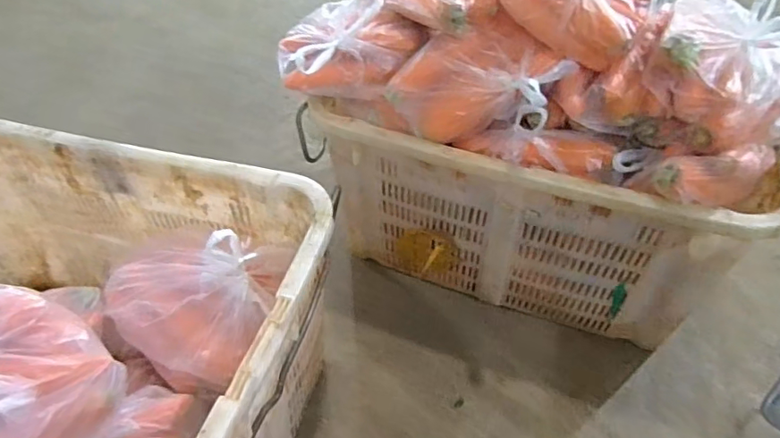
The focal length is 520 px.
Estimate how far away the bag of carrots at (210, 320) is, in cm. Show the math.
Opposite edges: (103, 303), (274, 303)
True span ≈ 21.1 cm
Apparent span = 274 - 103 = 171 px
Depth = focal length · true span / apparent span = 520 · 21.1 / 171 = 64.2 cm
